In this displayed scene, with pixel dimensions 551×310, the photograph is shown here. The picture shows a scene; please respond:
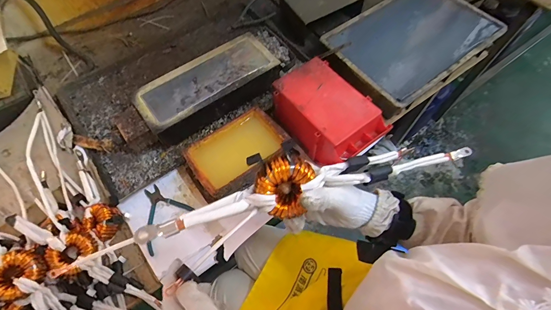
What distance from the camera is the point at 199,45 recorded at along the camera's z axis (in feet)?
2.815

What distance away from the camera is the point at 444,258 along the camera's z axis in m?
0.293

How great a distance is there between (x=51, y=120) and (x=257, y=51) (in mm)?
530

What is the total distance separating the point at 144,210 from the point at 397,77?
1.127m

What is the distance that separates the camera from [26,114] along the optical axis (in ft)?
2.405

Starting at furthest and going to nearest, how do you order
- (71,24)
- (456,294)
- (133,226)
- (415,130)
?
1. (415,130)
2. (71,24)
3. (133,226)
4. (456,294)

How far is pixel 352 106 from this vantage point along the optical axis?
603mm

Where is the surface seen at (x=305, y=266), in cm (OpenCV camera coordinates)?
(6.2, 23.2, 59.7)

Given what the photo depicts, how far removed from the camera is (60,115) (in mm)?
685

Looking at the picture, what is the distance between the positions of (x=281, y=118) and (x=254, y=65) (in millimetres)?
150

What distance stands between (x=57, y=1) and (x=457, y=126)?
79.07 inches

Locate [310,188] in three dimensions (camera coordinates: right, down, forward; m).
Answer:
(0.041, 0.040, 0.342)

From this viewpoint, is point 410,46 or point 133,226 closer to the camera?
point 133,226

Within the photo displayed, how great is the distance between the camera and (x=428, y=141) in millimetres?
1654

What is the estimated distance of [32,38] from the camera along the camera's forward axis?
86.6cm

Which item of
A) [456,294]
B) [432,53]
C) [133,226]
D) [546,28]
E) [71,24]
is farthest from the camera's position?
[546,28]

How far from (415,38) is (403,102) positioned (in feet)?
1.768

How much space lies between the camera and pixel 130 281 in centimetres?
55.3

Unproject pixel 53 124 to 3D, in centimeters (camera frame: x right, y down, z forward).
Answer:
(-53.6, -7.4, 69.3)

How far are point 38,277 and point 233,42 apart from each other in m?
0.629

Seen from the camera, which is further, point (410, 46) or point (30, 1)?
point (410, 46)

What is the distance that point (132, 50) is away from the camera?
863 mm

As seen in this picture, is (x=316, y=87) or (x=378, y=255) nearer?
(x=378, y=255)
